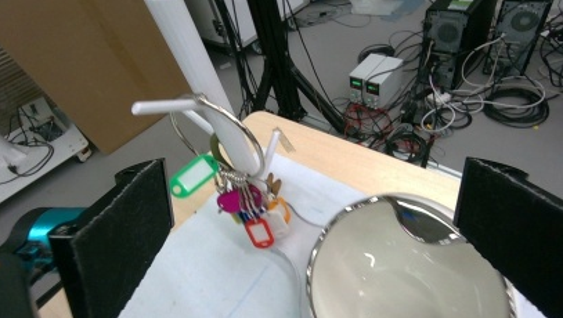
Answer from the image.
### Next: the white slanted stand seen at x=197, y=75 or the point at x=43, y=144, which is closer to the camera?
white slanted stand seen at x=197, y=75

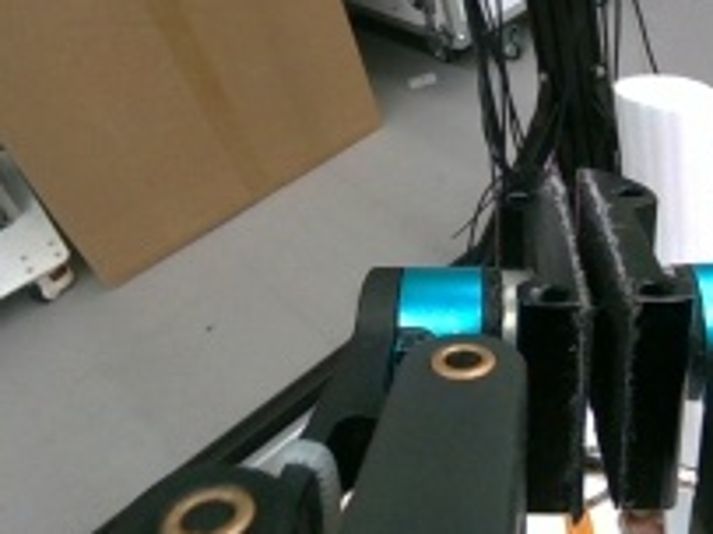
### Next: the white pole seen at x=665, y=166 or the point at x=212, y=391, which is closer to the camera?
white pole seen at x=665, y=166

